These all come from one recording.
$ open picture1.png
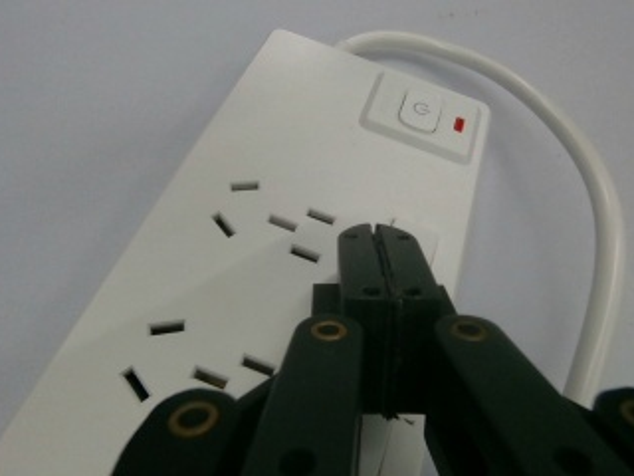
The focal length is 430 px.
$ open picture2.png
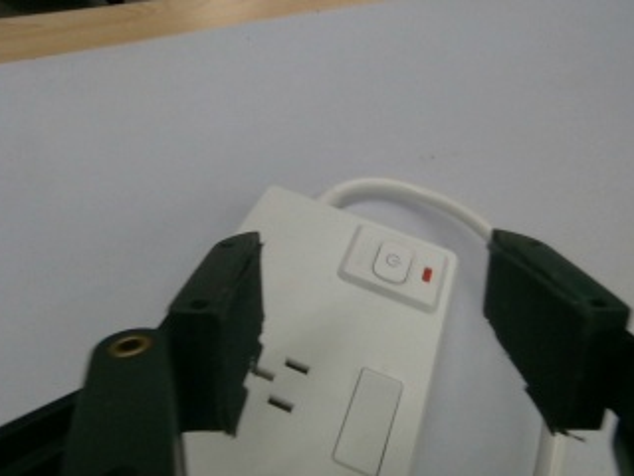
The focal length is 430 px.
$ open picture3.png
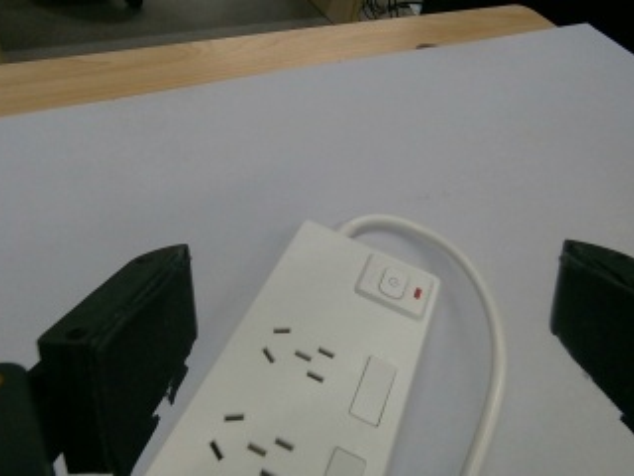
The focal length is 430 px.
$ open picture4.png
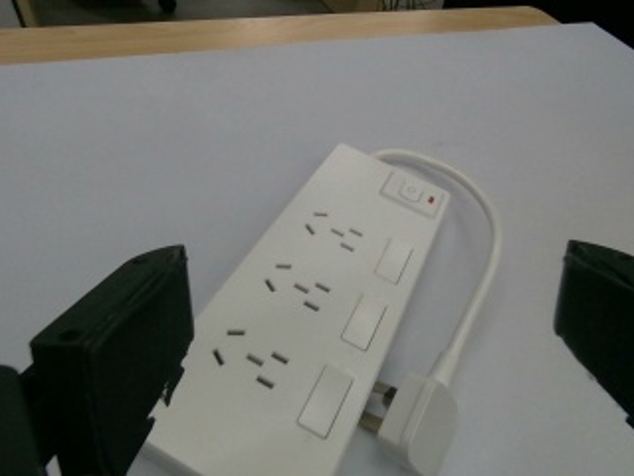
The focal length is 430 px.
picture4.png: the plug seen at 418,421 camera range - 17.3 centimetres.
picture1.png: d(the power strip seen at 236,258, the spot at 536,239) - 11.2 centimetres.
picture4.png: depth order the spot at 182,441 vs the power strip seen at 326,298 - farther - The power strip seen at 326,298.
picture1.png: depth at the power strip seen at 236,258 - 11.2 centimetres.
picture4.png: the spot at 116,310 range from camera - 6.8 centimetres.
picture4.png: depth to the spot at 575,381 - 23.7 centimetres.
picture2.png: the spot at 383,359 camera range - 14.1 centimetres.
